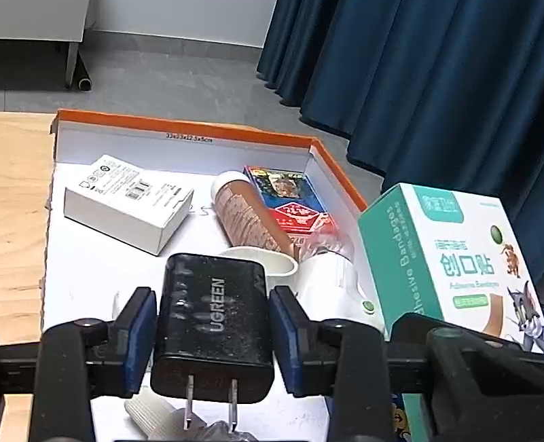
- What is the distance between the camera and point 238,293? Reply in plain English.
- Measured from the camera, point 238,293 is 15.2 centimeters away.
- Which one's further back, point 28,77 or point 218,369? Reply in plain English.
- For point 28,77 versus point 218,369, the deeper object is point 28,77.
- Tell me the distance from the camera to point 256,377. Reply in plain English.
- Relative to the camera, point 256,377 sits at a depth of 13.2 centimeters.
- What distance is point 358,346 from the camera at? Reply in plain English.
- The picture puts point 358,346 at a depth of 9.9 centimeters.
- How much distance separates the camera from point 506,19? Reply in plain English.
- The distance from the camera to point 506,19 is 104.9 centimeters.
